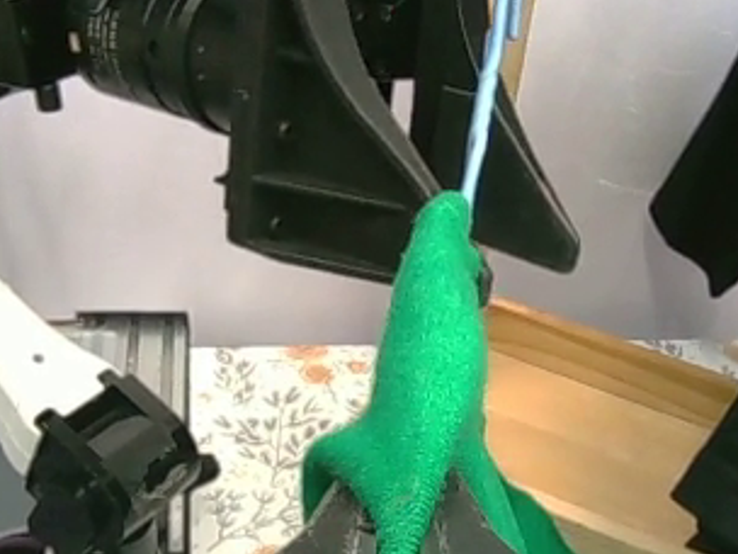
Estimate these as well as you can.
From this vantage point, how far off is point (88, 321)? 856 mm
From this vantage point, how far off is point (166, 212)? 818 mm
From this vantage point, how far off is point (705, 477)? 375 mm
